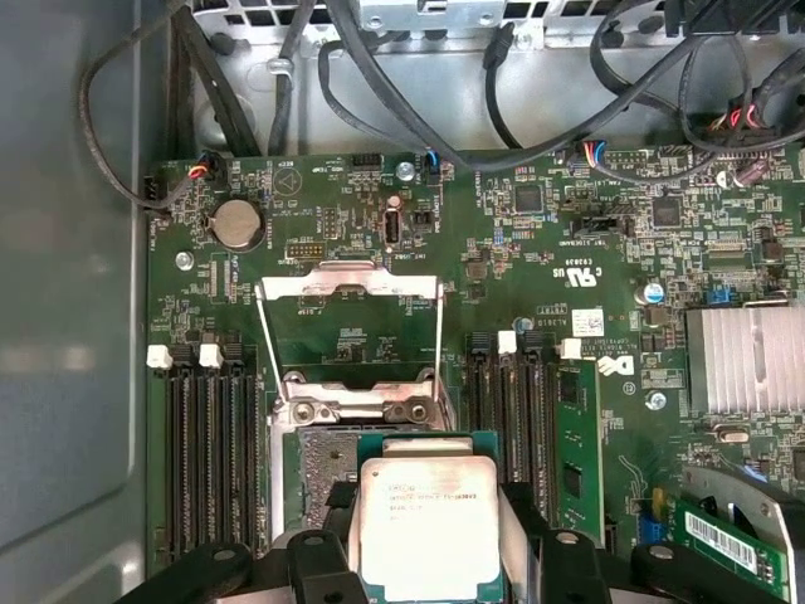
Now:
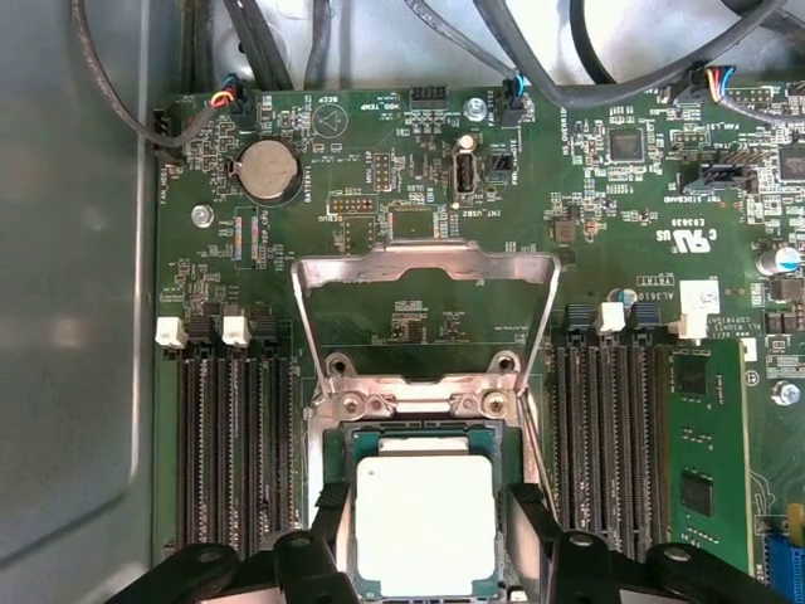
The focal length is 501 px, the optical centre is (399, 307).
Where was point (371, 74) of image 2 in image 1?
[324, 140]
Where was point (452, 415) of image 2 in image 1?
[385, 421]
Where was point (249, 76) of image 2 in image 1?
[223, 141]
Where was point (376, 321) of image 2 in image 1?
[325, 345]
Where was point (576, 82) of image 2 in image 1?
[494, 145]
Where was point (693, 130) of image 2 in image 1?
[583, 186]
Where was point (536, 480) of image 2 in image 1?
hidden
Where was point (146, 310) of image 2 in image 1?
[140, 337]
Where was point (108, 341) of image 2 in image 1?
[110, 365]
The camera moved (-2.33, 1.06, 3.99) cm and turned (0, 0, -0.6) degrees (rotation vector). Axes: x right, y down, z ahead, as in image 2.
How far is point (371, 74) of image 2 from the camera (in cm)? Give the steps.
Match in image 1: (324, 140)
Lens distortion: small
Corrected for the turn = (324, 140) rotated by (0, 0, 0.6) degrees = (326, 139)
Parallax in y = 139 − 74 = 65 px
Pixels from centre = 139 − 307 = -168 px
Depth = (focal length × move down − pixels from centre × move ahead) / parallax = (501 × 1.06 − (-168) × 3.99) / 65 = (531.06 − (-670.32)) / 65 = 1201.38 / 65 = 18.5 cm
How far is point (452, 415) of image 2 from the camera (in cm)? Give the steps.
Match in image 1: (385, 421)
Lens distortion: small
Corrected for the turn = (385, 421) rotated by (0, 0, 0.6) degrees = (384, 421)
Parallax in x = 384 − 452 = -68 px
Pixels from centre = 384 − 399 = -15 px
Depth = (focal length × move right − pixels from centre × move ahead) / parallax = (501 × (-2.33) − (-15) × 3.99) / (-68) = (-1167.33 − (-59.85)) / (-68) = -1107.48 / (-68) = 16.3 cm
